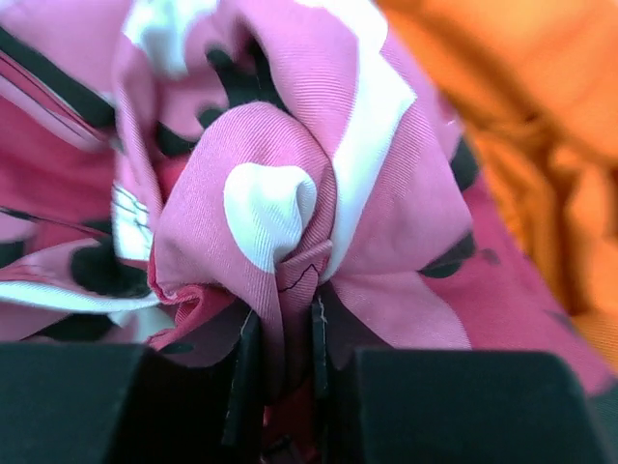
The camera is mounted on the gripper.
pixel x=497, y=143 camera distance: 0.221 metres
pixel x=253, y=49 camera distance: 0.122 metres
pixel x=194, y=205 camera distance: 0.101 metres
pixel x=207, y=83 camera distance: 0.138 metres
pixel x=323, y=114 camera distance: 0.102 metres
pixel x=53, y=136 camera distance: 0.162 metres
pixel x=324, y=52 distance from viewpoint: 0.105 metres
